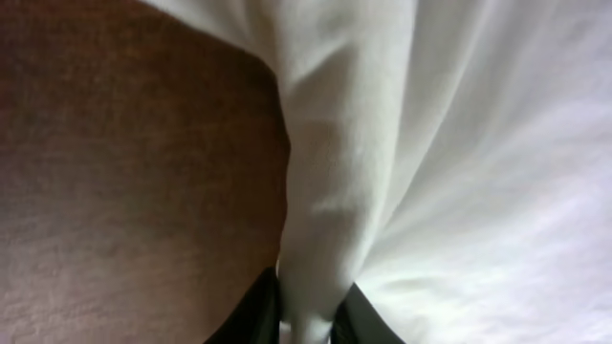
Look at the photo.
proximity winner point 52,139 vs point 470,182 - point 52,139
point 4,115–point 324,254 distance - 9cm
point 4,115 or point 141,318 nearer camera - point 4,115
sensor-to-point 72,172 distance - 8cm
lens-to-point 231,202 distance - 10cm
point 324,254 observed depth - 10cm
